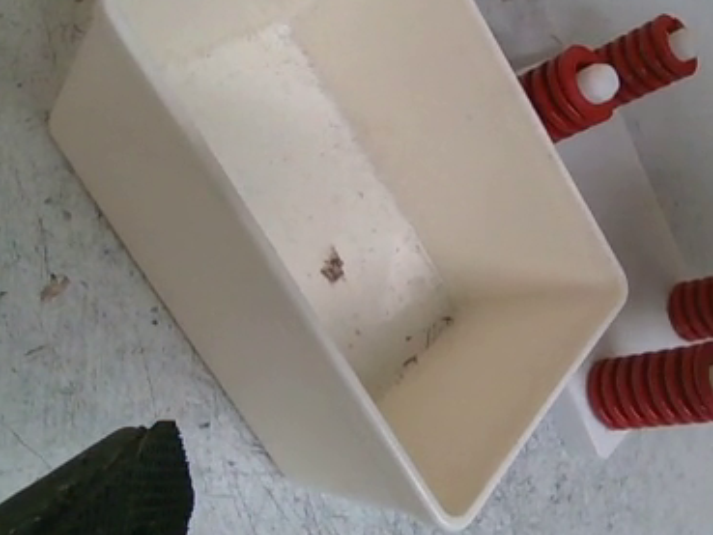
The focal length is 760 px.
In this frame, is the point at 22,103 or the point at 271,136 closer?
the point at 22,103

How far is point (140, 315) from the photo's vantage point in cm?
21.9

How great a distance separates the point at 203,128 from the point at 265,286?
88 millimetres

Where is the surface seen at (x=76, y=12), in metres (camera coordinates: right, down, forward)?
(-0.080, -0.074, 0.225)

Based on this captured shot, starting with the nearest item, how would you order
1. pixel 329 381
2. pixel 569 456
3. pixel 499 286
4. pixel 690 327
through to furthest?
pixel 329 381, pixel 499 286, pixel 569 456, pixel 690 327

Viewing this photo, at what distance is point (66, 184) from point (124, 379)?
0.180ft

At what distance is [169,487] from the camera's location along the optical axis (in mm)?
96

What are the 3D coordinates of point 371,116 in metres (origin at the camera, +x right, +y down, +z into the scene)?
(0.006, -0.053, 0.266)

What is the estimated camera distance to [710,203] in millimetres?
425

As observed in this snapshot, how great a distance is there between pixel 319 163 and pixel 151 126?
3.99 inches

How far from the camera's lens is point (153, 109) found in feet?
0.530

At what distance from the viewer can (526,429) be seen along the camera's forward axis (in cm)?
19.6

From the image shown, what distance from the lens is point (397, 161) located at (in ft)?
0.882

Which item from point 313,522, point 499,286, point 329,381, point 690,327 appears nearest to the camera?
point 329,381

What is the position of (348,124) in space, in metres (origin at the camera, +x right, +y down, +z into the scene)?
(-0.002, -0.052, 0.275)

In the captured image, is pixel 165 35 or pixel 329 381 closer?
pixel 329 381

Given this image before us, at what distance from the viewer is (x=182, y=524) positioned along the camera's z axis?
0.332 ft

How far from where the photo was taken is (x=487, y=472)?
0.626ft

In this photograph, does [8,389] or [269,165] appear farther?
[269,165]

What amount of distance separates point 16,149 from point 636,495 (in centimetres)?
27.9

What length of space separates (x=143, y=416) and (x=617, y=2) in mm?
342

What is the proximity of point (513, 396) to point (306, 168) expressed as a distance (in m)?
0.104

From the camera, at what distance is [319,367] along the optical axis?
174 mm
